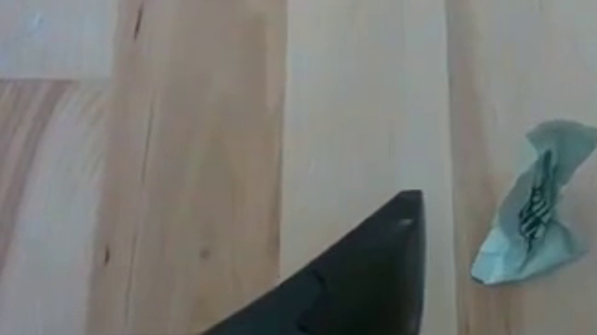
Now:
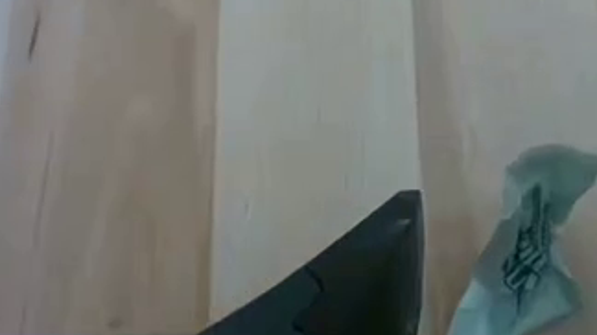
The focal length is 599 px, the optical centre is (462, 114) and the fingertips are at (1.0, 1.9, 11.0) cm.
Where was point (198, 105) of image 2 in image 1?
[269, 84]
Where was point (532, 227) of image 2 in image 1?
[543, 185]
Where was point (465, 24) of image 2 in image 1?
[489, 23]
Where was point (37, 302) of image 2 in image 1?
[144, 235]
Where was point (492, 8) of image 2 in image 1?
[512, 9]
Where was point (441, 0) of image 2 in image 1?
[470, 3]
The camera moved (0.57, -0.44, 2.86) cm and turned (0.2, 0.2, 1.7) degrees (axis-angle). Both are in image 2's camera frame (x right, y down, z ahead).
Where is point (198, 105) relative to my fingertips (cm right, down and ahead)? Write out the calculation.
Match in image 1: (269, 84)
Lens distortion: small
With the camera's turn undone = (269, 84) rotated by (-0.2, -0.2, -1.7) degrees = (266, 92)
Shift in x = 266 - 198 = 68 px
Pixels from centre = 266 - 462 = -196 px
Depth = (focal length · move right - pixels from centre · move ahead) / shift = (599 · 0.57 - (-196) · 2.86) / 68 = (341.43 - (-560.56)) / 68 = 901.99 / 68 = 13.3 cm
Right of the camera = (x - centre x) · depth / focal length = (198 - 462) · 13.3 / 599 = -5.9 cm
Down from the camera = (y - centre y) · depth / focal length = (105 - 114) · 13.3 / 599 = -0.2 cm
Offset = (right, down, depth) - fingertips = (-5.9, -0.2, 13.3) - (1.0, 1.9, 11.0) = (-6.9, -2.1, 2.3) cm
If I closed now, would that point be between the fingertips? no
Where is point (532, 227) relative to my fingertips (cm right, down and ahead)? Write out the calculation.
Match in image 1: (543, 185)
Lens distortion: small
With the camera's turn undone = (543, 185) rotated by (-0.2, -0.2, -1.7) degrees = (543, 185)
Shift in y = 185 - 227 = -42 px
Pixels from centre = 185 - 114 = 71 px
Depth = (focal length · move down - pixels from centre · move ahead) / shift = (599 · (-0.44) - 71 · 2.86) / (-42) = (-263.56 - 203.06) / (-42) = -466.62 / (-42) = 11.1 cm
Right of the camera = (x - centre x) · depth / focal length = (532 - 462) · 11.1 / 599 = 1.3 cm
Down from the camera = (y - centre y) · depth / focal length = (227 - 114) · 11.1 / 599 = 2.1 cm
Offset = (right, down, depth) - fingertips = (1.3, 2.1, 11.1) - (1.0, 1.9, 11.0) = (0.3, 0.2, 0.1) cm
If I closed now, would that point be between the fingertips? yes
